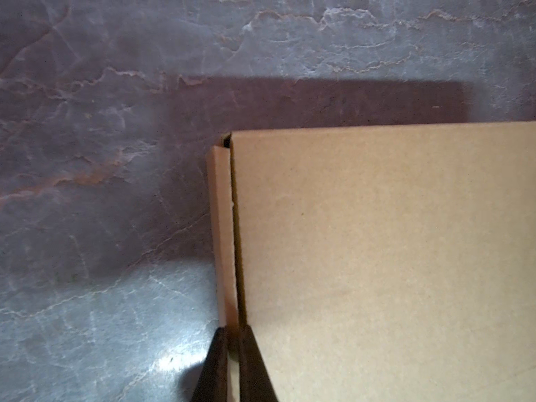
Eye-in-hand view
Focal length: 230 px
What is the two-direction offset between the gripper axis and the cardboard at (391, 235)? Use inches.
You'd move 3.1 in to the right and 1.0 in up.
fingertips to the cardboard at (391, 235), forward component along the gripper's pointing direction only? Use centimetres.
Close to 3.3 cm.
